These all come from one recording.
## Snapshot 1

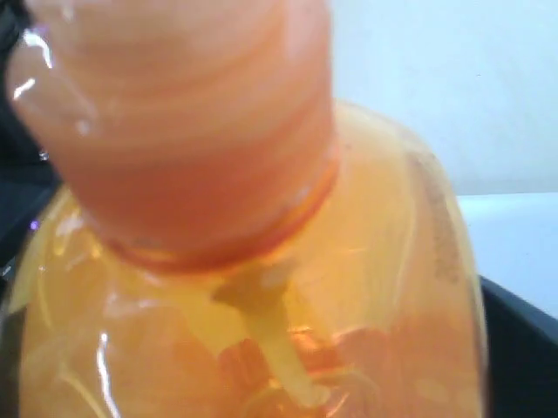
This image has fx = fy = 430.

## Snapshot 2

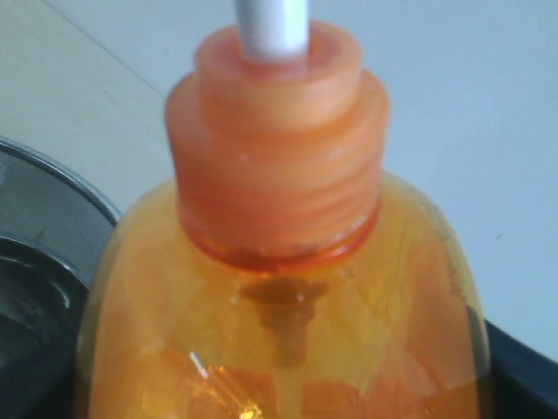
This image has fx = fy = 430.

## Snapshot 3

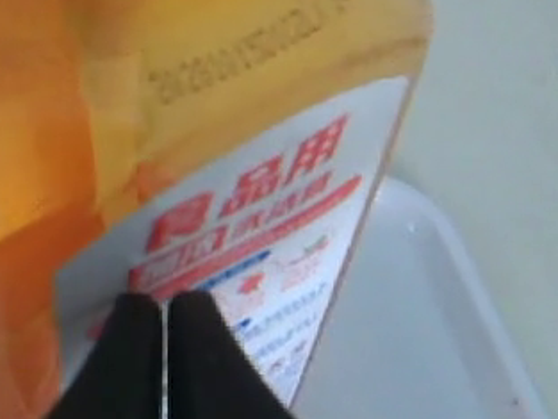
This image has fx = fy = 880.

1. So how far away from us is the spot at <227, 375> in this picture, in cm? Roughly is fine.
Approx. 9 centimetres
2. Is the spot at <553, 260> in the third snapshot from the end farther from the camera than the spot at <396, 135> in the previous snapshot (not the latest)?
No
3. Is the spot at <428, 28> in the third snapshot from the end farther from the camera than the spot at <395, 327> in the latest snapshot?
Yes
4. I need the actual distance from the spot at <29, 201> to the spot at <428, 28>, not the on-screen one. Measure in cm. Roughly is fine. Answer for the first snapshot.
Approx. 43 centimetres
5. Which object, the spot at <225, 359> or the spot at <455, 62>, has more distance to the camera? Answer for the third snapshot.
The spot at <455, 62>
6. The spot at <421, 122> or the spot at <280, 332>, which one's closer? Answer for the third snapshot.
The spot at <280, 332>
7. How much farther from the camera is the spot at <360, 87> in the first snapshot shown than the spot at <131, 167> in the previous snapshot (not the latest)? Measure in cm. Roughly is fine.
6 centimetres
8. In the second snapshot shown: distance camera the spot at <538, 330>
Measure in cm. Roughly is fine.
Approx. 39 centimetres
